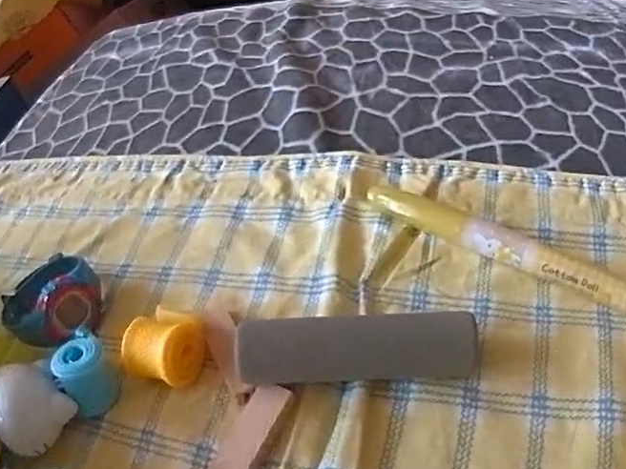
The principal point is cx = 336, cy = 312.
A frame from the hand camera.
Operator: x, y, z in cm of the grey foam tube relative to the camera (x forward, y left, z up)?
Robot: (23.8, -0.9, -1.6)
